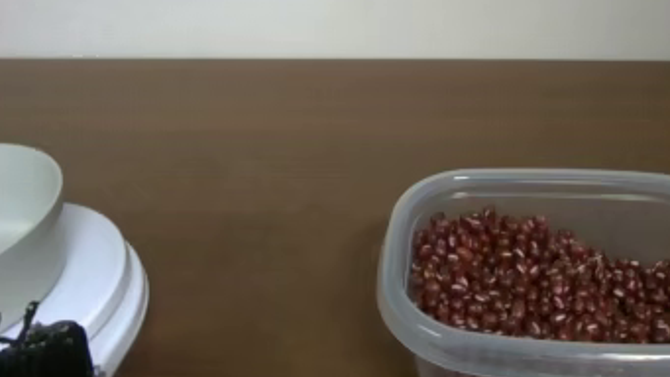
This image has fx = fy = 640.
Is the spot at pixel (293,10) more remote from the camera than the spot at pixel (619,309)? -> Yes.
Let me check the distance from the spot at pixel (521,201) to the spot at pixel (293,10). [cm] Tell me briefly. -> About 37.8 cm.
Farther one, the spot at pixel (112,114) or the spot at pixel (411,303)? Answer in a sentence. -> The spot at pixel (112,114) is more distant.
